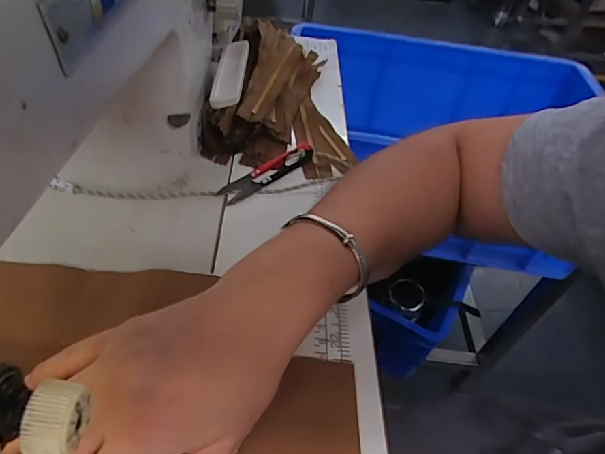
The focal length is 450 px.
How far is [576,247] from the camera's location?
282 millimetres

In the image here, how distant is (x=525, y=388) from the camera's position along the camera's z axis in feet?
3.982

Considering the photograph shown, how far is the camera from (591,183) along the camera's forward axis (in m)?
0.269

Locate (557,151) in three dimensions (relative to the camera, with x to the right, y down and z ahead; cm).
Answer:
(14.9, -4.4, 28.3)

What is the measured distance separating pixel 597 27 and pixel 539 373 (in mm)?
1861

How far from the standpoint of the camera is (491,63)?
0.848m

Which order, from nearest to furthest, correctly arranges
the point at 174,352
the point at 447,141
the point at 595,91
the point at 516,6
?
1. the point at 174,352
2. the point at 447,141
3. the point at 595,91
4. the point at 516,6

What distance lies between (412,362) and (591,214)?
0.640 m

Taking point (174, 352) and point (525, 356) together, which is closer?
point (174, 352)

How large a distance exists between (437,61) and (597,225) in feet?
2.062

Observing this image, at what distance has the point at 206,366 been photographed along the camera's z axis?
0.196m

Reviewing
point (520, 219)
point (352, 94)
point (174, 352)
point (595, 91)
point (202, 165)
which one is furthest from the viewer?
point (595, 91)

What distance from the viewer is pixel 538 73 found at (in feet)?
2.878

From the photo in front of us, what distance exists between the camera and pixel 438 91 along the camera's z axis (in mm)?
881

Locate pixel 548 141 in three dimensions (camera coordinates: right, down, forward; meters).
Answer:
(0.149, -0.052, 0.292)

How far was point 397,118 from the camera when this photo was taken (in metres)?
0.912

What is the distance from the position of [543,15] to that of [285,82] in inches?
95.49

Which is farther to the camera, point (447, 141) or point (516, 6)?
point (516, 6)

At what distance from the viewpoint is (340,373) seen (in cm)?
27.6

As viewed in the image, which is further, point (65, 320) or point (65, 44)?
point (65, 320)

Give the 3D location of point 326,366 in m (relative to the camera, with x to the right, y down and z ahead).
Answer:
(0.013, 0.086, 0.276)

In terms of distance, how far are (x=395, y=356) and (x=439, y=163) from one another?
594 mm

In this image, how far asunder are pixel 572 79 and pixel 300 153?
72.9cm
